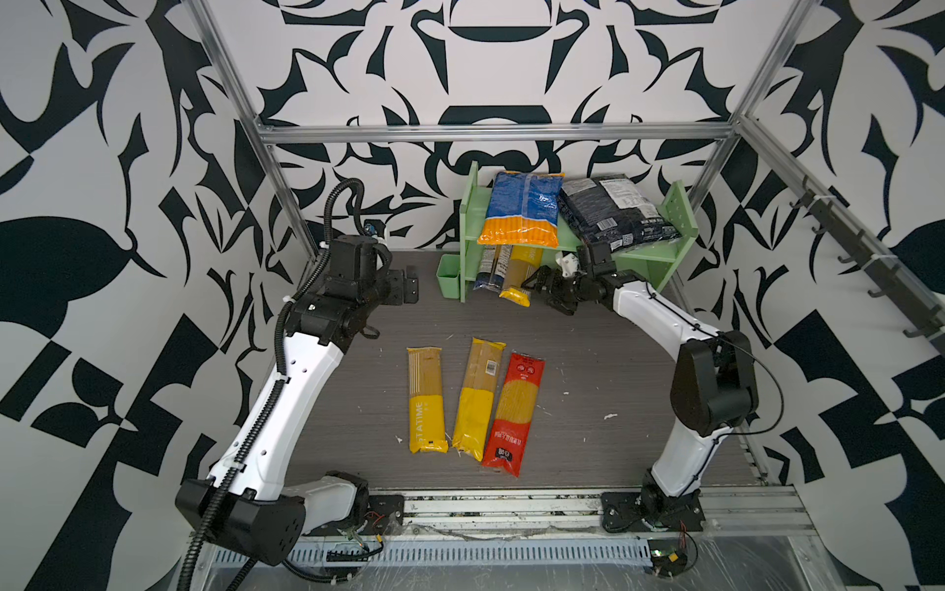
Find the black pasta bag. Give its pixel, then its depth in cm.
(612, 212), 84.9 cm
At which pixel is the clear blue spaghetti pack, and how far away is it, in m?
(494, 263), 0.986 m
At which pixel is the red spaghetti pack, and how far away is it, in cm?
(508, 439), 82.1 cm
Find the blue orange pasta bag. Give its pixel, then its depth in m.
(523, 208), 0.857 m
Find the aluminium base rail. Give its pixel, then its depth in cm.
(556, 530), 73.8 cm
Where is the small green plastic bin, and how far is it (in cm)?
(448, 270), 111.1 cm
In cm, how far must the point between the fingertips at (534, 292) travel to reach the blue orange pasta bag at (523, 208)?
20.9
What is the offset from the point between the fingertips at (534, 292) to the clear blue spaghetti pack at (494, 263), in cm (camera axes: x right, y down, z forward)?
-9.4, -7.6, 6.0
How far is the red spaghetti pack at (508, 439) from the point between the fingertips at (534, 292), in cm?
34.6
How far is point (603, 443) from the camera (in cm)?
84.7
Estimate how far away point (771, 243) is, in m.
0.840
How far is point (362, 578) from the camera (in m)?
0.686
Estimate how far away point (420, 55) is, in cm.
82.7
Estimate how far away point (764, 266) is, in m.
0.861
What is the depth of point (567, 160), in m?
1.038
